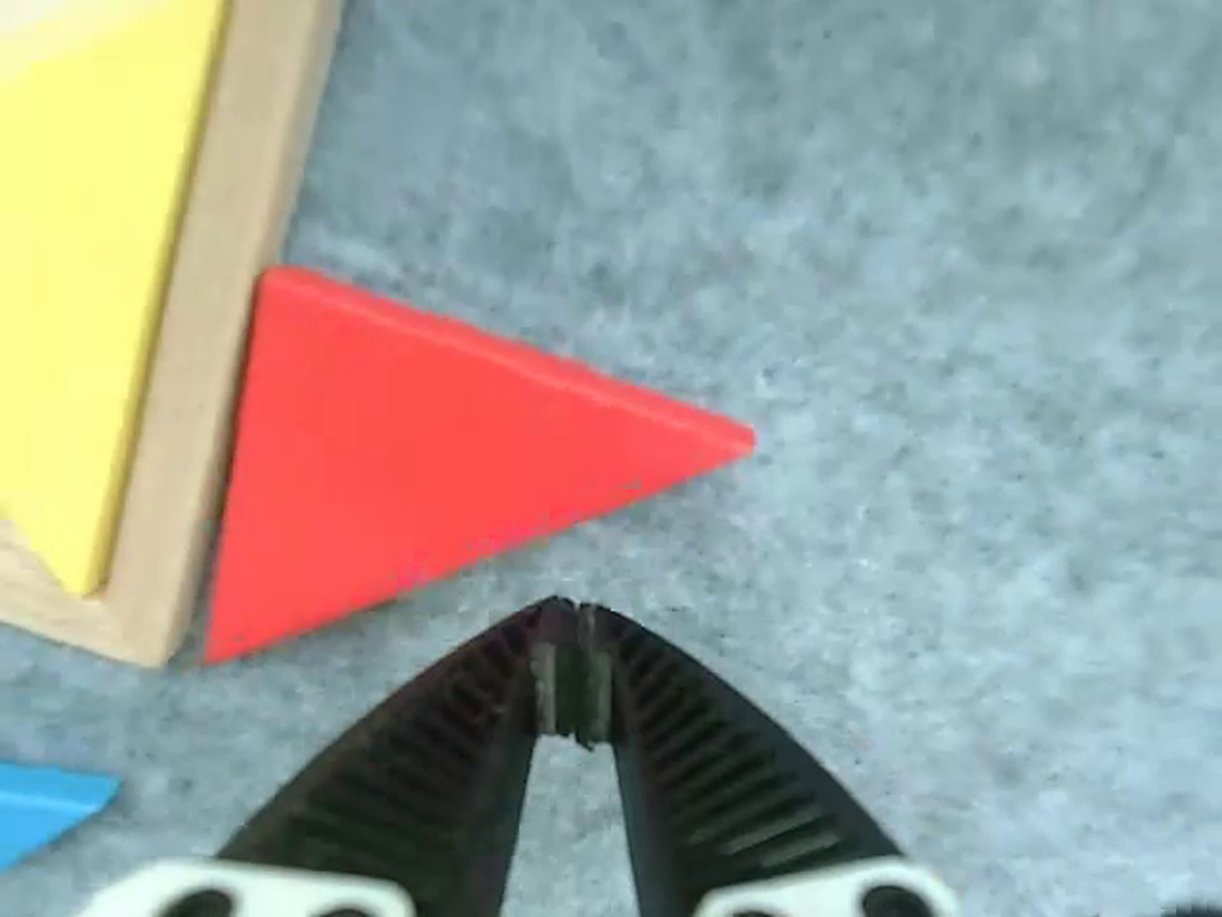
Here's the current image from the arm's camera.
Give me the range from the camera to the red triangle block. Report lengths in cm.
Around 12.3 cm.

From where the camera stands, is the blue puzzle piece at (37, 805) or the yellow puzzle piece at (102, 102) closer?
The yellow puzzle piece.

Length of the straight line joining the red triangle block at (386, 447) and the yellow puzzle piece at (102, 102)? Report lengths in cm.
Around 5.5 cm.

